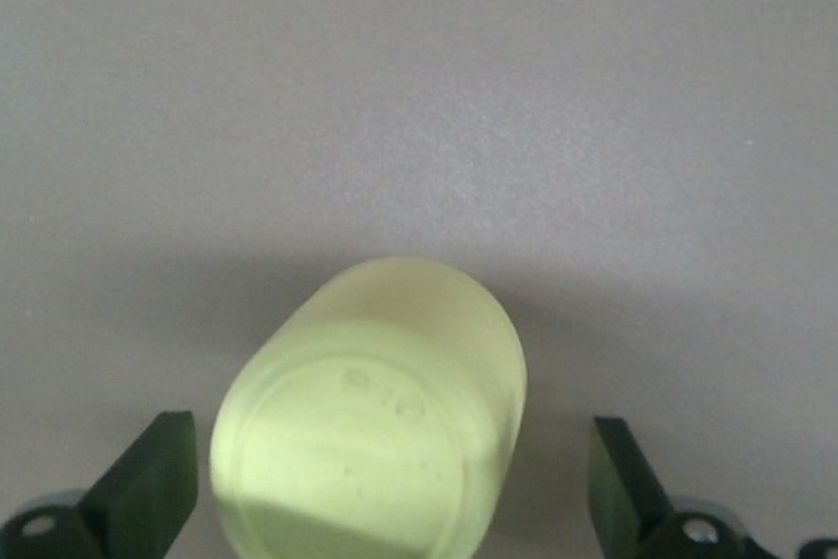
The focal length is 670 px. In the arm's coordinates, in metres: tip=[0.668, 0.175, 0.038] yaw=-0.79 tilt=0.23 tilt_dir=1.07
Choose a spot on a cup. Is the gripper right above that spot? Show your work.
Cup: pixel (363, 438)
Where the gripper would land: (399, 434)
Error right in the image ≈ -0.001 m
Error up in the image ≈ 0.010 m
Image right, in the arm's axes = (cos(yaw), sin(yaw)) = (cos(-0.79), sin(-0.79)) = (0.704, -0.710)
Image up, in the arm's axes = (-sin(yaw), cos(yaw)) = (0.710, 0.704)
Move = error right × image right + error up × image up = -0.001 × (0.704, -0.710) + 0.010 × (0.710, 0.704) = (0.006, 0.008) m
New position = tip + move = (0.668, 0.175) + (0.006, 0.008) = (0.674, 0.183) m
Distance to move = √(0.006² + 0.008²) = 0.010 m
Lined up (within 0.02 m)? 0.010 < 0.02, so yes
